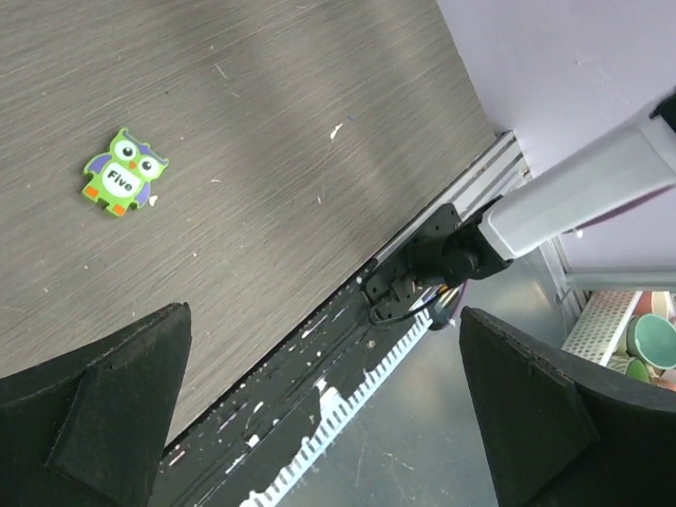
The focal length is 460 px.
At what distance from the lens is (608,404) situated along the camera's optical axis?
2.73 inches

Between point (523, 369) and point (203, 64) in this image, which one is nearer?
point (523, 369)

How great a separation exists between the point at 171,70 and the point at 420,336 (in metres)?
0.434

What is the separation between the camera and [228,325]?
0.460 meters

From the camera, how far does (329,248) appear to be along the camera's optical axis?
0.537 m

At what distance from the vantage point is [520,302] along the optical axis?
751mm

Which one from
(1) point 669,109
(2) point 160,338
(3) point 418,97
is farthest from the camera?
(3) point 418,97

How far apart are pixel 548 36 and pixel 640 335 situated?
494 mm

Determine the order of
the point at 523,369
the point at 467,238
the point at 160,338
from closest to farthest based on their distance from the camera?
the point at 523,369 → the point at 160,338 → the point at 467,238

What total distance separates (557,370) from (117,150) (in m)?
0.396

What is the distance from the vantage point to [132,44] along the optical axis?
41.8 cm

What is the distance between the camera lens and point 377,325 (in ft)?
1.858

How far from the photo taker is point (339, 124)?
55.6 cm

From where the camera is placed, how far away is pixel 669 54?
0.560 meters

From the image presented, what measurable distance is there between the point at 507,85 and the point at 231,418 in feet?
2.042

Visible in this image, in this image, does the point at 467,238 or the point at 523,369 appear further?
the point at 467,238

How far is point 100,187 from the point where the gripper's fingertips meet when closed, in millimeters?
311

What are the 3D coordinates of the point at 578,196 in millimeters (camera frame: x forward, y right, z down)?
(391, 205, -48)

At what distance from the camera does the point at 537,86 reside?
2.251 feet

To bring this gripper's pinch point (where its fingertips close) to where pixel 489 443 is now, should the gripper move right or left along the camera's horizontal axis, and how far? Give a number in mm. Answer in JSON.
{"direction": "right", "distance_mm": 45}

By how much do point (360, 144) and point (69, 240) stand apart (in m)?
0.345

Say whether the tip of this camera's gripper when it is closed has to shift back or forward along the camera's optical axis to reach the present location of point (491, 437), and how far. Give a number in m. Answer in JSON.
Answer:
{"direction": "back", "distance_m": 0.031}

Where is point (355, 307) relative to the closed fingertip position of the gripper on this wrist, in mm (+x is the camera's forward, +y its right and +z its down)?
(403, 26, 47)

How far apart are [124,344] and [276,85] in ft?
1.493

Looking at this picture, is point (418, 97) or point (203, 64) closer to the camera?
point (203, 64)

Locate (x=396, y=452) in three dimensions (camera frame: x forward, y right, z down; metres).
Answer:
(0.577, 0.074, 0.253)

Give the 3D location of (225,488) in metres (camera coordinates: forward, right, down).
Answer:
(0.445, -0.111, 0.232)
